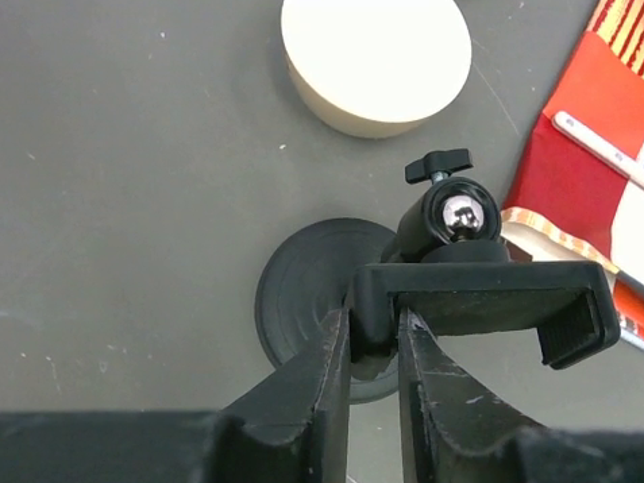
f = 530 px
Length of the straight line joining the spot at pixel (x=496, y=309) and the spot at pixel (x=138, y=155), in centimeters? 25.5
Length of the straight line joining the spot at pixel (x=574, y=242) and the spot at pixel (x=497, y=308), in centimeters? 22.3
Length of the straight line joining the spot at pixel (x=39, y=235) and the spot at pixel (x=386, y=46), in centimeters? 22.4
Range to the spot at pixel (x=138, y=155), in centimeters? 33.0
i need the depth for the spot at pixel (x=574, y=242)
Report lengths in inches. 13.1
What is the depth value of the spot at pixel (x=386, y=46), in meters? 0.308
